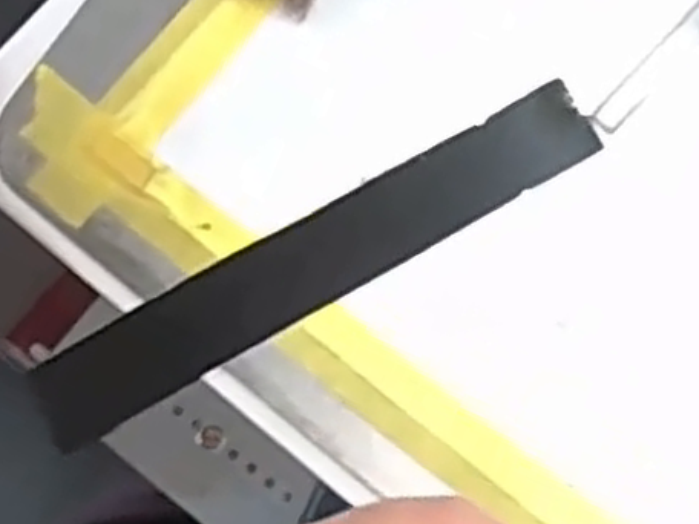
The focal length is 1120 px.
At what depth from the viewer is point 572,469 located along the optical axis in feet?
1.151

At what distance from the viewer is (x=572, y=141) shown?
1.243 feet

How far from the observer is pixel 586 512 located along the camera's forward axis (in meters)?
0.348

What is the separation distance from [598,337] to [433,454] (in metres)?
0.065

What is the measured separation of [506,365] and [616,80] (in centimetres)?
10.6

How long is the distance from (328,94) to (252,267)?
0.065m

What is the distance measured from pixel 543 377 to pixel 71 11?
0.670ft

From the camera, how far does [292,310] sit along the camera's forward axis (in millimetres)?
364

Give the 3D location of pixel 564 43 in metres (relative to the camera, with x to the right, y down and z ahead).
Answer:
(0.074, -0.075, 0.386)

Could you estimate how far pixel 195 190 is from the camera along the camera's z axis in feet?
1.234

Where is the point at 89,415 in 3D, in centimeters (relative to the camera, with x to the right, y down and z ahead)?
(-8.2, 4.9, 35.4)

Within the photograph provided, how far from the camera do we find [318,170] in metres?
0.377

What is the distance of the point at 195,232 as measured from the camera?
1.218 feet

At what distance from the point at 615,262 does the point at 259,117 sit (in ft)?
0.421

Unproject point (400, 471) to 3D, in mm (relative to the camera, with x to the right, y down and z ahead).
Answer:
(16, 66, 355)

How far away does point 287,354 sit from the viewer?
0.361 meters

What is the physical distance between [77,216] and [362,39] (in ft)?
0.372

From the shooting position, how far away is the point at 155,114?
1.250 ft
